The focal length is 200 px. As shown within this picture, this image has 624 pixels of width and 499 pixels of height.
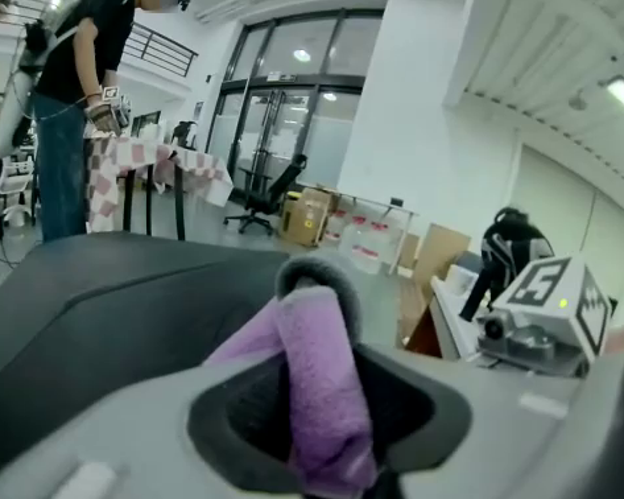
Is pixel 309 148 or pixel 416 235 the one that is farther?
pixel 309 148

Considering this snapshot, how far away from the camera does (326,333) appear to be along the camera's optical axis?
0.076 meters

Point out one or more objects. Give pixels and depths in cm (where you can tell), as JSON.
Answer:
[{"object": "cloth", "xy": [322, 382], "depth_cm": 7.3}, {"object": "canopy", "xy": [87, 297]}, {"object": "person", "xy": [74, 86]}]

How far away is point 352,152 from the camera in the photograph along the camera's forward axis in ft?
8.845

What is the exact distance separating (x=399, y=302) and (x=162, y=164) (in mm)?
2273

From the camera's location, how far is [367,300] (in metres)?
1.565

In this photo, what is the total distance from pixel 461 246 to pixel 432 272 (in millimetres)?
500

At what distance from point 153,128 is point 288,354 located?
634.6 centimetres

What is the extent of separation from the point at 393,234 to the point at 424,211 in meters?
0.867

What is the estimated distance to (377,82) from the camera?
2.312 meters

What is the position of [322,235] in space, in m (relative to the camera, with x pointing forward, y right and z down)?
(2.590, 0.139, -0.183)

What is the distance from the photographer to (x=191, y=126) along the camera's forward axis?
3571 millimetres

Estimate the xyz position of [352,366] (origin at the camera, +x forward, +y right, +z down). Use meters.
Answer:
(0.078, 0.017, 0.051)

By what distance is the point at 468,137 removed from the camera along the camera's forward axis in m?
2.047

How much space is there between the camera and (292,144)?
11.257 feet

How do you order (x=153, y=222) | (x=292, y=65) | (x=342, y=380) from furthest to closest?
(x=292, y=65) → (x=153, y=222) → (x=342, y=380)

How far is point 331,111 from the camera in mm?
3088

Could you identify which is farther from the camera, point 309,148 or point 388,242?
point 309,148
